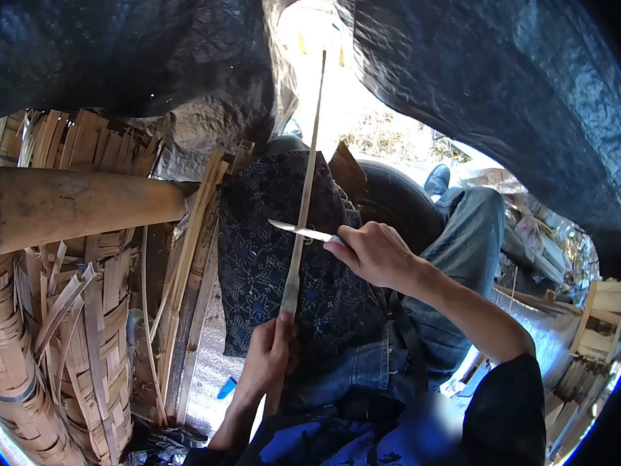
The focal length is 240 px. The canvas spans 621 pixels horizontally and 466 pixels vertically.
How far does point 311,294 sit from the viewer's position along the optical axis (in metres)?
0.328

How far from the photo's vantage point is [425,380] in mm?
289

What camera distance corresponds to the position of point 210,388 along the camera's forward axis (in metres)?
0.500

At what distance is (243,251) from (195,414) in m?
0.614

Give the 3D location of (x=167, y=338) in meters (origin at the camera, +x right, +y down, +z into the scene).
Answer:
(-0.352, 0.274, 0.479)

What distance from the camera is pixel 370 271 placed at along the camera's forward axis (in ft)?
1.005

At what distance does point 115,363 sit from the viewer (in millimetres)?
353

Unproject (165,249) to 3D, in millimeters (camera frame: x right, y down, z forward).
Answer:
(-352, 45, 503)

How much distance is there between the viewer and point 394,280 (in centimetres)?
29.6

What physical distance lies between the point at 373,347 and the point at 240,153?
40.7 centimetres

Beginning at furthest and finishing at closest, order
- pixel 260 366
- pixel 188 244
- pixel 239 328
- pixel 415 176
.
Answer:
pixel 415 176, pixel 188 244, pixel 239 328, pixel 260 366

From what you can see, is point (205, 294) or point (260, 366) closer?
point (260, 366)

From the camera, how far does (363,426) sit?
0.229m

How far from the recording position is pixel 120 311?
0.371 metres

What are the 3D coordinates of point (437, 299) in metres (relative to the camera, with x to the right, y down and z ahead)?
(0.169, 0.088, 0.274)

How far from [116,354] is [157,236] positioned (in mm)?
319

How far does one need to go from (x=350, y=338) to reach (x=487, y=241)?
0.314m

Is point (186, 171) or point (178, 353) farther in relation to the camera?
point (186, 171)

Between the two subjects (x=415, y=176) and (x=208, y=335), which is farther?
(x=415, y=176)

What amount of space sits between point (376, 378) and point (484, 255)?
29.2cm

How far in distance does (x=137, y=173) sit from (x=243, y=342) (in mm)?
359

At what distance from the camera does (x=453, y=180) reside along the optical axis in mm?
1061

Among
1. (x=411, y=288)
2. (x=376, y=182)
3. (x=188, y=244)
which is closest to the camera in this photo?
(x=411, y=288)
